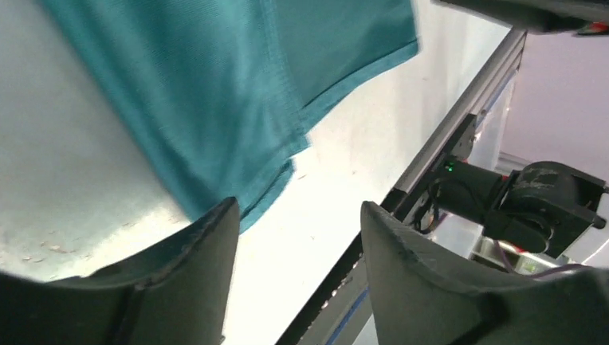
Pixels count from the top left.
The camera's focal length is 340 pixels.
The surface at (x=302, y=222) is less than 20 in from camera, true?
Yes
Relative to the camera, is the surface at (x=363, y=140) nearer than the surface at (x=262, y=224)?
No
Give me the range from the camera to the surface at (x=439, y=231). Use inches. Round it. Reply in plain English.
The depth is 19 in.
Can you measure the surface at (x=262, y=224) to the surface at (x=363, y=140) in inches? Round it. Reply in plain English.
Straight line: 4 in.
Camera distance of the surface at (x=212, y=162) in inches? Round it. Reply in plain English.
6 in.
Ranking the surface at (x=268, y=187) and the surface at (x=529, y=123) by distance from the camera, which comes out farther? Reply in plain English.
The farther one is the surface at (x=529, y=123).
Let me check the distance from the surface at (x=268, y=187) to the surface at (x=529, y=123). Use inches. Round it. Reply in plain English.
Approximately 25 in.
